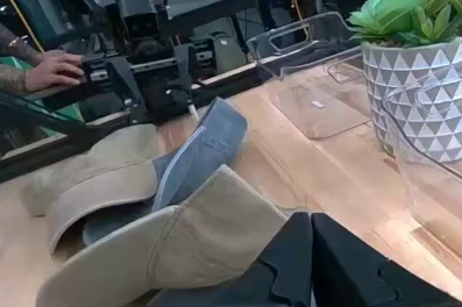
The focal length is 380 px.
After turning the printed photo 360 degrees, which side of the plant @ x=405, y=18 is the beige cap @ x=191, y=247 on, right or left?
Left.
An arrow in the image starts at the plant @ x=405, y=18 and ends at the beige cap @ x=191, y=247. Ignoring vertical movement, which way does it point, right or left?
Left.
